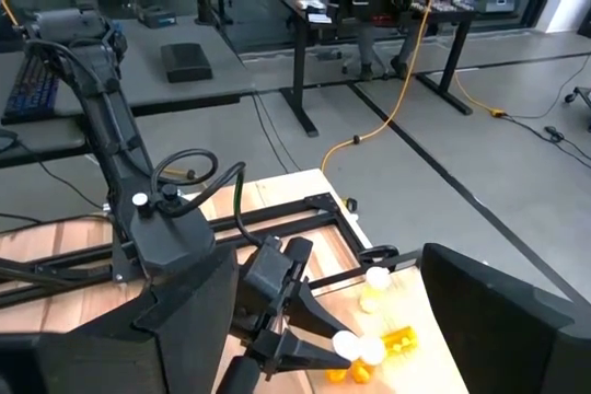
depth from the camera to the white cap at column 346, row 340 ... 34.1 centimeters
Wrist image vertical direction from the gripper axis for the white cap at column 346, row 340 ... down
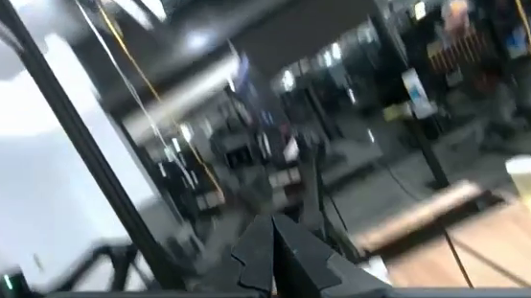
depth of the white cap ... 38.1 centimeters
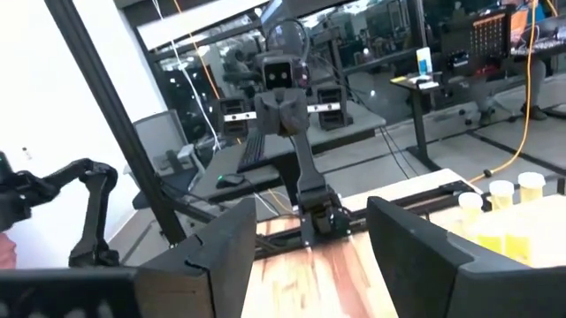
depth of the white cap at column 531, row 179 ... 38.7 centimeters
